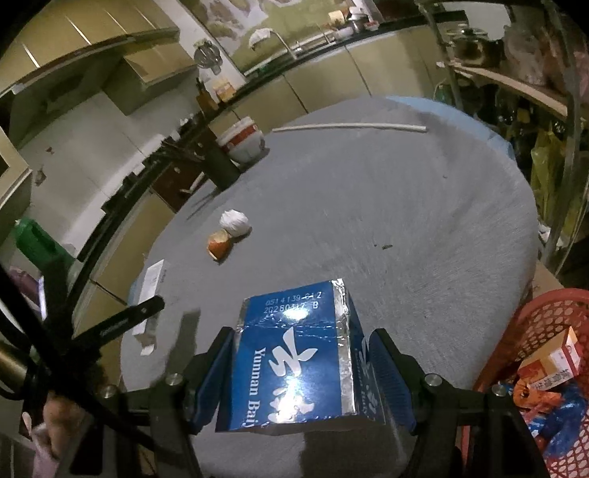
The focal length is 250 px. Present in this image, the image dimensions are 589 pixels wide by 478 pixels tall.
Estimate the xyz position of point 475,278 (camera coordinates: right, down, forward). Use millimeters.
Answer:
(149, 29, 159)

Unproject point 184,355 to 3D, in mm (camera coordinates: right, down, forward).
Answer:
(-155, 157, 287)

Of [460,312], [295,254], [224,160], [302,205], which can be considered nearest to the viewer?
[460,312]

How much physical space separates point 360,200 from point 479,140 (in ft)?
0.635

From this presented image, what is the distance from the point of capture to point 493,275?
0.150 m

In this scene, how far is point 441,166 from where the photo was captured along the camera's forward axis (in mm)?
264

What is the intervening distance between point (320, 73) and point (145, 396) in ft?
5.389

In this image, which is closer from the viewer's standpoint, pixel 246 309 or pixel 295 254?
pixel 246 309

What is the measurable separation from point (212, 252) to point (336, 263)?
21.6 centimetres

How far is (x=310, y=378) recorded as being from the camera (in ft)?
0.256

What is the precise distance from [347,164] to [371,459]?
38.6 cm

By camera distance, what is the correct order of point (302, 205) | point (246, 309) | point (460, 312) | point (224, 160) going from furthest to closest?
point (224, 160) → point (302, 205) → point (460, 312) → point (246, 309)

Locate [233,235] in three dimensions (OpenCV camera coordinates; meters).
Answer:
(-0.100, -0.007, 0.394)

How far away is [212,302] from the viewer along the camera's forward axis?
0.329 m

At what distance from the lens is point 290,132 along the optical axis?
2.223ft

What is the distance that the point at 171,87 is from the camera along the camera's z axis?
5.505ft

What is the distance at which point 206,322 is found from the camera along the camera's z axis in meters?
0.306

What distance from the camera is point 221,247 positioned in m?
0.380

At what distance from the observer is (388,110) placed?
1.476ft

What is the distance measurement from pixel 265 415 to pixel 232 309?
239mm

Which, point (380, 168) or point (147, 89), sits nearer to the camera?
point (380, 168)

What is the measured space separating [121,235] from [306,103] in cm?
131.7
